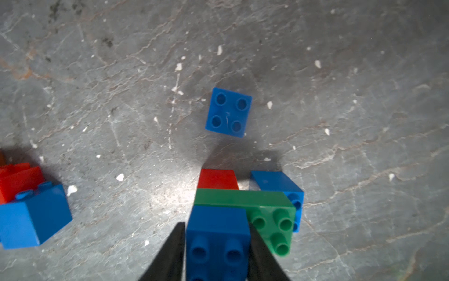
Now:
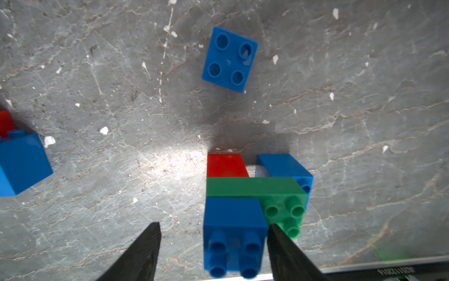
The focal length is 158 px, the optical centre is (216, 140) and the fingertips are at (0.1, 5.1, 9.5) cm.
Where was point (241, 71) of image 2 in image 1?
[240, 121]
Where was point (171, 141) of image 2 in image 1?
[180, 183]
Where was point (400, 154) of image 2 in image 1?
[409, 181]
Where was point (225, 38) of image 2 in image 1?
[223, 96]
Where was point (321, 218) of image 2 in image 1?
[338, 253]
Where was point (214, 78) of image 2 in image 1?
[216, 128]
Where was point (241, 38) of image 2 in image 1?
[237, 95]
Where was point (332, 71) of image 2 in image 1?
[323, 110]
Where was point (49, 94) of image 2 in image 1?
[75, 149]
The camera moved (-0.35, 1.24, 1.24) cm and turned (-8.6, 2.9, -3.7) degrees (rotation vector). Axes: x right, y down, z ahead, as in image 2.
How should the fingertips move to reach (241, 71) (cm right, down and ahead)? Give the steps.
In image 1: (240, 121)
Lens distortion: small, but non-square pixels can throw off triangulation
Depth by eye: about 10.9 cm
Right of the camera: about 1.8 cm
Down from the camera: about -4.5 cm
From the fingertips = (right, down, depth) - fingertips = (1.8, -4.5, 10.9) - (0.1, 5.1, 9.5) = (1.7, -9.6, 1.4) cm
Between the fingers? no
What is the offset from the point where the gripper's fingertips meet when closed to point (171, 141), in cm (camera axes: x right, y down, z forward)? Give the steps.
In image 1: (180, 183)
Lens distortion: small, but non-square pixels can throw off triangulation
Depth by eye: about 14.5 cm
Right of the camera = (x - centre x) * depth / focal length = (171 - 216) * 14.5 / 158 = -4.1 cm
Down from the camera = (y - centre y) * depth / focal length = (141 - 140) * 14.5 / 158 = 0.1 cm
From the fingertips = (right, down, depth) - fingertips = (-4.1, 0.1, 14.5) - (0.1, 5.1, 9.5) = (-4.2, -5.0, 5.0) cm
Between the fingers? no
